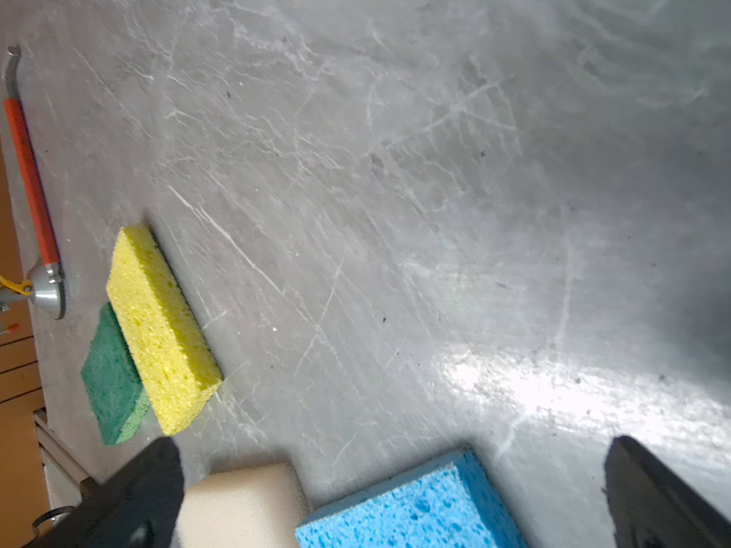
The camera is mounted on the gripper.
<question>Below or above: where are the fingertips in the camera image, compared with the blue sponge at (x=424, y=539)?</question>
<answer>Above</answer>
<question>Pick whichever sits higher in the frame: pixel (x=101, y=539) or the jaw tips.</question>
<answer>The jaw tips</answer>
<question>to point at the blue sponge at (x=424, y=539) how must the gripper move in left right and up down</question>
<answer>Right 1.1 cm, down 9.1 cm</answer>
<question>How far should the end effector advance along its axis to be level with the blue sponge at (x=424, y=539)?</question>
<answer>3.4 cm</answer>
